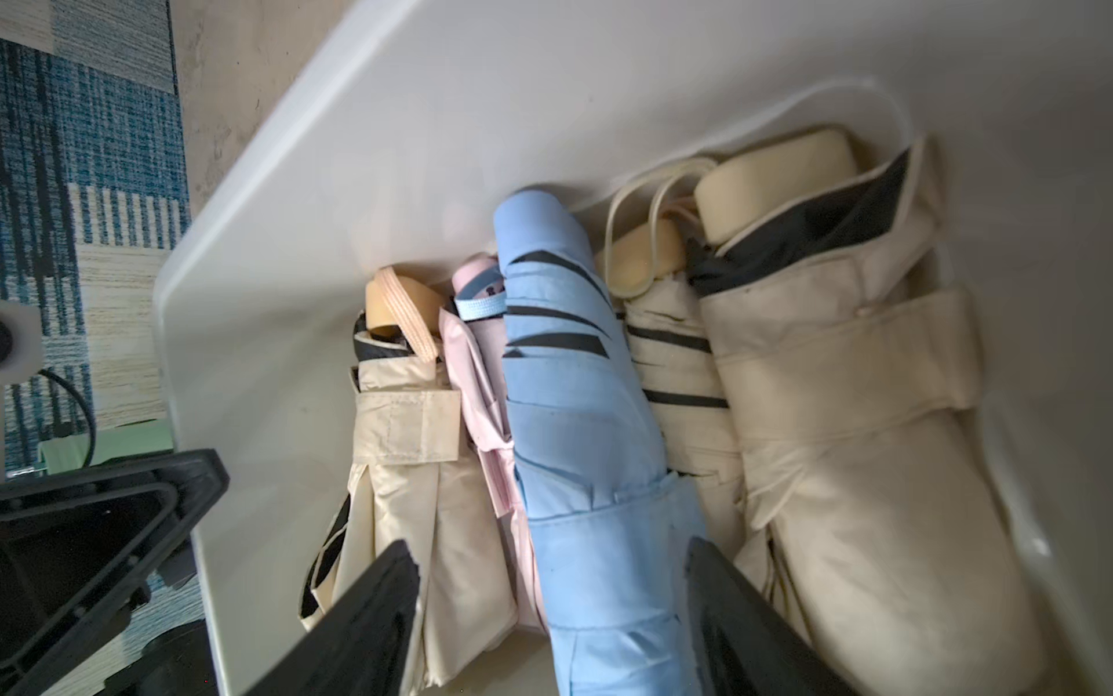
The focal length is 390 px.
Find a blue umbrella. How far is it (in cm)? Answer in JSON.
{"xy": [616, 518], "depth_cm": 12.4}
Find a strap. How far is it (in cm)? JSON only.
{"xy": [890, 366], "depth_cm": 11.2}
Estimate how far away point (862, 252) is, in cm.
11.1
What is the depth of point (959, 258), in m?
0.107
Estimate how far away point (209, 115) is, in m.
0.481
